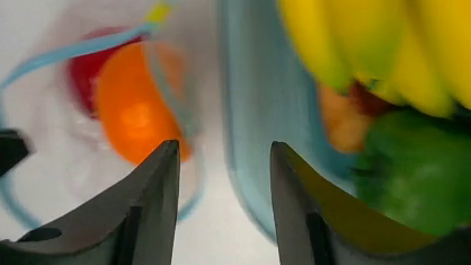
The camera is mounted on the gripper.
Which way, right or left, would the green pepper at column 438, row 175 travel in the picture if someone kicked it straight away from the red fruit at column 82, row 68? -> Right
In standard pixel coordinates, does the red fruit at column 82, row 68 have a larger x-coordinate than the green pepper at column 438, row 175? -> No
Viewing this photo on a small screen that starts at the top and scrolls down, which of the green pepper at column 438, row 175 or the red fruit at column 82, row 68 comes into view last? -> The green pepper
